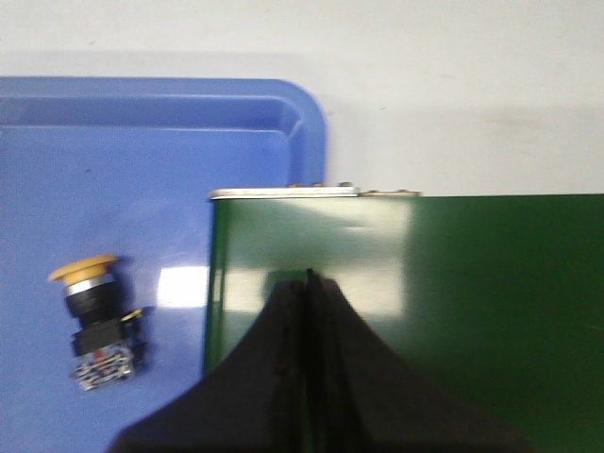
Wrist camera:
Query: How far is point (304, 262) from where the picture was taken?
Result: Looks like 236 millimetres.
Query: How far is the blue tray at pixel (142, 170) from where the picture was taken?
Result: Looks like 311 millimetres.
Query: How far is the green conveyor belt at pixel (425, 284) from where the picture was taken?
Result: Looks like 234 millimetres.
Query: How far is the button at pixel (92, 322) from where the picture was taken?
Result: Looks like 268 millimetres.
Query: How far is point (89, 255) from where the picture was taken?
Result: Looks like 306 millimetres.
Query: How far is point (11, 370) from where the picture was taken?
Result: Looks like 295 millimetres.
